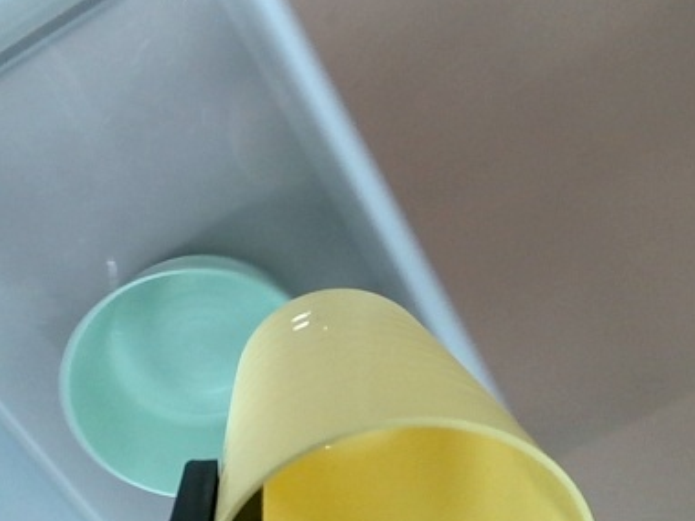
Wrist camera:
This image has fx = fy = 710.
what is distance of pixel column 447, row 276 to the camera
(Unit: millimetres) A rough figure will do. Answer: 360 mm
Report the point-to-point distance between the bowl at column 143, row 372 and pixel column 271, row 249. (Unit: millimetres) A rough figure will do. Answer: 93 mm
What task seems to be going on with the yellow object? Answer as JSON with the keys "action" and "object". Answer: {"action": "moving", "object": "yellow cup"}
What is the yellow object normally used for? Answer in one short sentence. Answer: It is normally used for holding drinks.
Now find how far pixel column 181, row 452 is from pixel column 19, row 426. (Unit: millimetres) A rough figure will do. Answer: 89 mm
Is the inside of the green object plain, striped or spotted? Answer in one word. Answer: Plain
